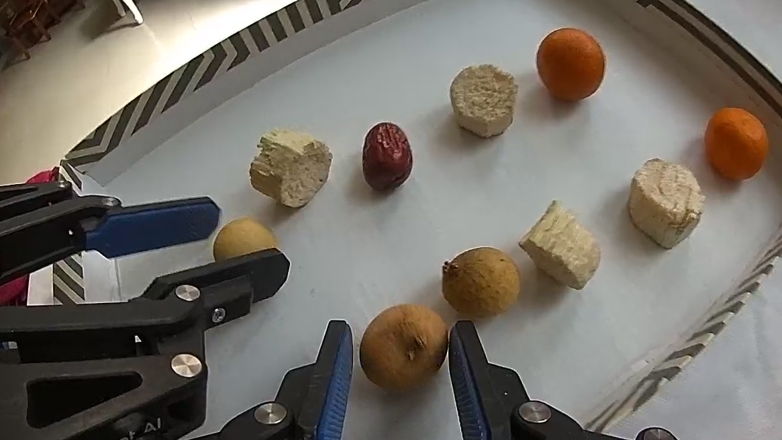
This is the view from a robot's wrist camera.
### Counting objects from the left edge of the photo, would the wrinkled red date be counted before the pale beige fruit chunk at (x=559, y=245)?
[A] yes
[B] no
[A]

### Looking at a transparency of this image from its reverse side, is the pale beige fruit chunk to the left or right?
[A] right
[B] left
[B]

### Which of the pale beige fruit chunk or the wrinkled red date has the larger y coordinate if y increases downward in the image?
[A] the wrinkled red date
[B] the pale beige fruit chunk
[B]

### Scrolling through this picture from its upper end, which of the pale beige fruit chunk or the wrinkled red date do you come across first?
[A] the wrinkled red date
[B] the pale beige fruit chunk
[A]

